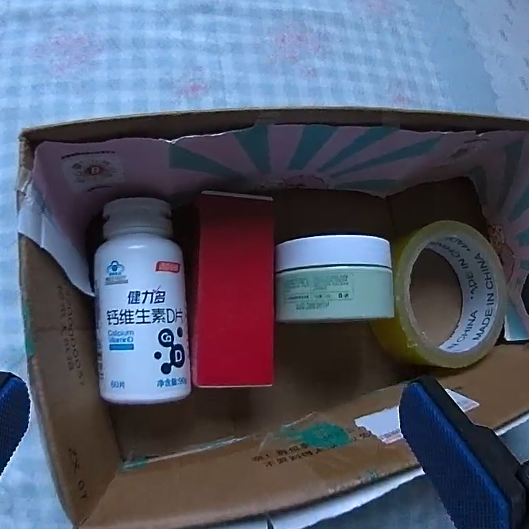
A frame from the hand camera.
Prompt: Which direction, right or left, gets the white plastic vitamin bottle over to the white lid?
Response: right

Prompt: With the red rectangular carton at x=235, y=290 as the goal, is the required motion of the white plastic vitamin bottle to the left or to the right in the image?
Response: right

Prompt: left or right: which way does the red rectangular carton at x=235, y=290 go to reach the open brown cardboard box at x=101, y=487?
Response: left

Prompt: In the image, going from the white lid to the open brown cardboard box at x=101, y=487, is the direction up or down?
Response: down

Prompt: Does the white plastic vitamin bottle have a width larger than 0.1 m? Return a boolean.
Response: false

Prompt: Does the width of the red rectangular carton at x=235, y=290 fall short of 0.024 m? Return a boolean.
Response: false

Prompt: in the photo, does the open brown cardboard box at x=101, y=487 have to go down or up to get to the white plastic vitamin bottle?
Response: up

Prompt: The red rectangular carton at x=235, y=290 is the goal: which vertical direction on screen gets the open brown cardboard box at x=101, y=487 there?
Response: up

